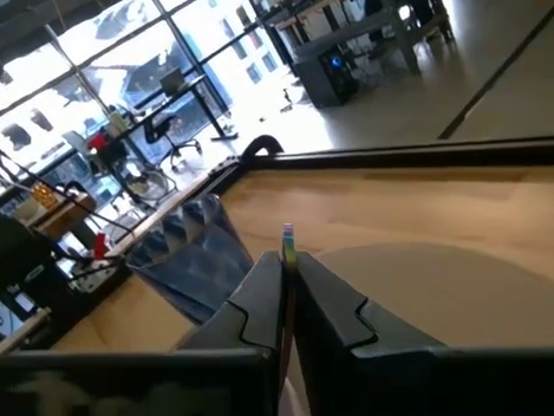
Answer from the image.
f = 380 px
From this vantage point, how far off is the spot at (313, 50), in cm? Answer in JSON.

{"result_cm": 343.2}

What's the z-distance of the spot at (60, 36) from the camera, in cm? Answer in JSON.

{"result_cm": 410.7}

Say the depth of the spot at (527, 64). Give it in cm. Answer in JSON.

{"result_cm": 230.7}

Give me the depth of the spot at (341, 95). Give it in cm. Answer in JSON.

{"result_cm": 344.2}

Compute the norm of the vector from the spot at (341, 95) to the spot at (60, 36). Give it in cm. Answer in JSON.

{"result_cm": 319.2}

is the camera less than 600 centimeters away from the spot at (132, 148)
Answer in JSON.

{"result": true}

